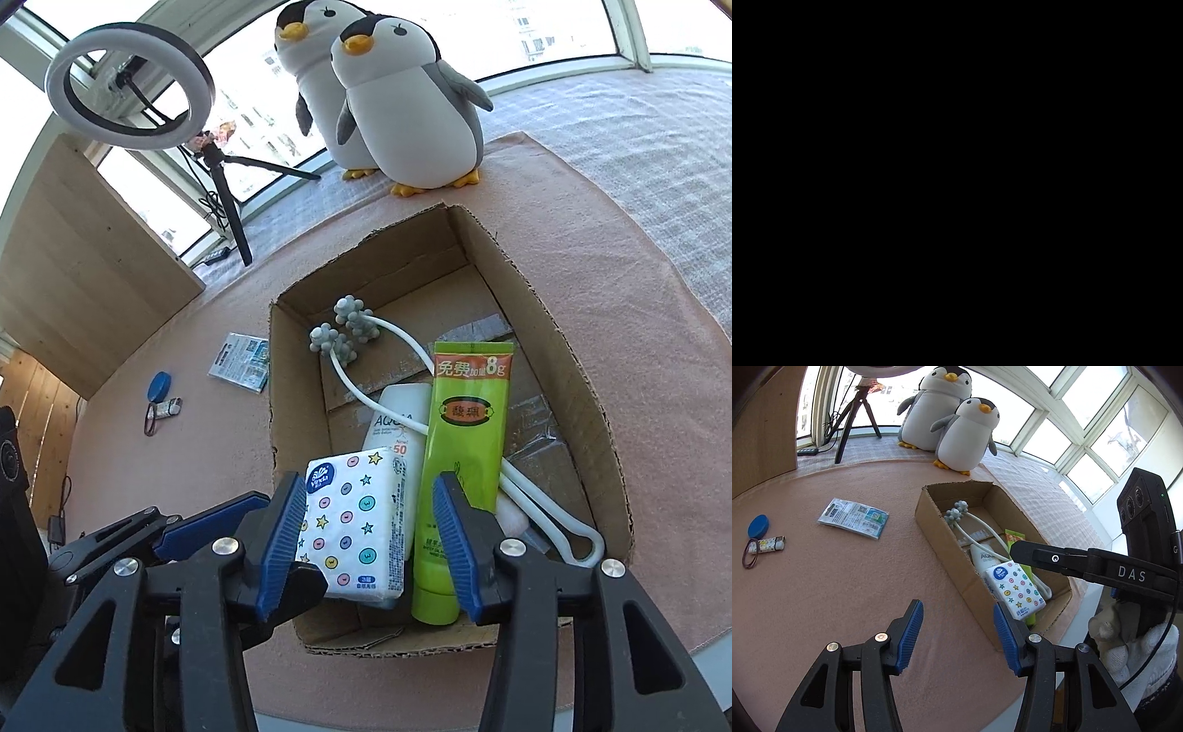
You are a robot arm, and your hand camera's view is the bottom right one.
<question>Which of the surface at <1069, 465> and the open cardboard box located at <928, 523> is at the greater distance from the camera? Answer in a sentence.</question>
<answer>The surface at <1069, 465> is deeper.</answer>
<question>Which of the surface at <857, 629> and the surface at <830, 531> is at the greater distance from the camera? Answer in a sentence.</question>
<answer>The surface at <830, 531> is deeper.</answer>
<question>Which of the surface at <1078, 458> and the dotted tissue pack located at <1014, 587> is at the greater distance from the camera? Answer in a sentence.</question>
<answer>The surface at <1078, 458> is deeper.</answer>
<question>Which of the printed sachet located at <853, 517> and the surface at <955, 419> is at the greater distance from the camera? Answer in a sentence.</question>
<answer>The surface at <955, 419> is deeper.</answer>
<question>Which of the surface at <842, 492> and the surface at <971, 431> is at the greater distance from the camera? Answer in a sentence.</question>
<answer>The surface at <971, 431> is deeper.</answer>
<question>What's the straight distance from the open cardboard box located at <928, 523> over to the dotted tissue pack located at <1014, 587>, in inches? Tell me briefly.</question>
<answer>About 5.7 inches, straight-line.</answer>
